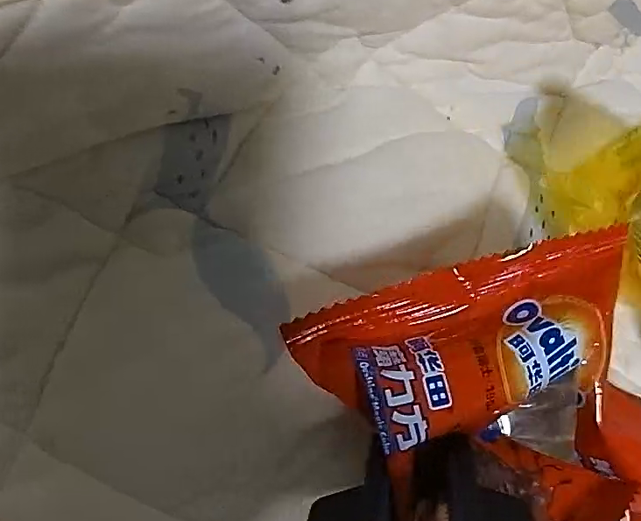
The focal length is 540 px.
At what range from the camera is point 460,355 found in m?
0.11

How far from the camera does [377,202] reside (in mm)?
156

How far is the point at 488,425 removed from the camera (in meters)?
0.11

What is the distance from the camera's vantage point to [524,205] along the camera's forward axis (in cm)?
17.1

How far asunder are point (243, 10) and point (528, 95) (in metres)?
0.12

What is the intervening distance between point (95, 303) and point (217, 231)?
0.04m

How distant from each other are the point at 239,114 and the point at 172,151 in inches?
0.87

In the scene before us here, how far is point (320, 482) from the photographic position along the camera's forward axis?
12.1 cm

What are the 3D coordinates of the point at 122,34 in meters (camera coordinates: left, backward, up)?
(0.043, -0.100, 0.047)

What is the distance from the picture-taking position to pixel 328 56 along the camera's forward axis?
0.15 meters

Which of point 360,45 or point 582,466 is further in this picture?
point 360,45

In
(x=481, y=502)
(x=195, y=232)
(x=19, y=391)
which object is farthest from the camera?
(x=195, y=232)

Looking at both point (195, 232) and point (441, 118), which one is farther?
point (441, 118)

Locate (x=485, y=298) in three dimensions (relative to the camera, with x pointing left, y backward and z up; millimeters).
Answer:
(-36, -115, -8)

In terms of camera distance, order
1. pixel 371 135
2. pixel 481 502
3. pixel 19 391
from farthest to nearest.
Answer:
1. pixel 371 135
2. pixel 19 391
3. pixel 481 502

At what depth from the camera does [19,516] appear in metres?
0.10

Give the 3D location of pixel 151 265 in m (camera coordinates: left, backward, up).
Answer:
(0.043, -0.133, -0.001)

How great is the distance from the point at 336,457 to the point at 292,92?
4.03 inches

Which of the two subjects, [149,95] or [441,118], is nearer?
[149,95]

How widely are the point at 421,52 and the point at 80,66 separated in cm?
11.0

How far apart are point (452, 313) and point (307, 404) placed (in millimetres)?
42

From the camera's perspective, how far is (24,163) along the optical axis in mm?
115

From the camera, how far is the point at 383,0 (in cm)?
13.8
